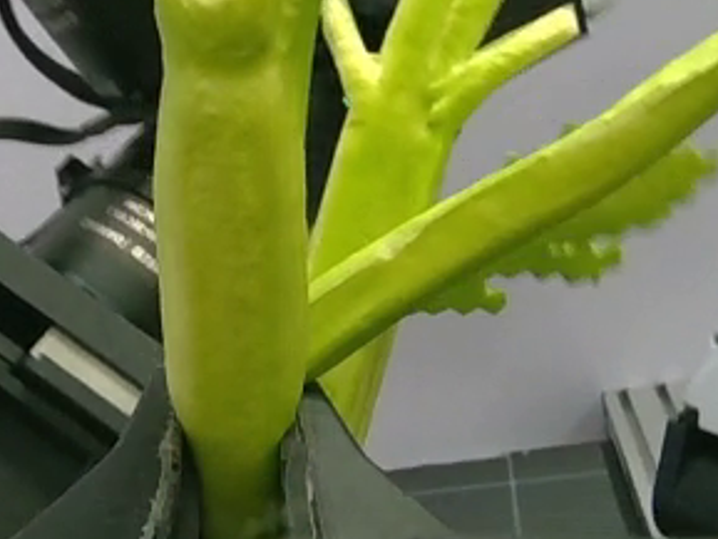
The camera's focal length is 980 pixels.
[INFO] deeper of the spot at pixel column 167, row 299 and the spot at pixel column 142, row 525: The spot at pixel column 167, row 299
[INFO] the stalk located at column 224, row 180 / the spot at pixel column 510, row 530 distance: 615 mm
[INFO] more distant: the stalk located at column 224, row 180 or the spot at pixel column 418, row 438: The spot at pixel column 418, row 438
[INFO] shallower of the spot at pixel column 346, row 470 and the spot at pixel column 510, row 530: The spot at pixel column 346, row 470
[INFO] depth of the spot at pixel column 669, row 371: 810 mm
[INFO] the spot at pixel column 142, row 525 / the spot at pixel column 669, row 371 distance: 775 mm
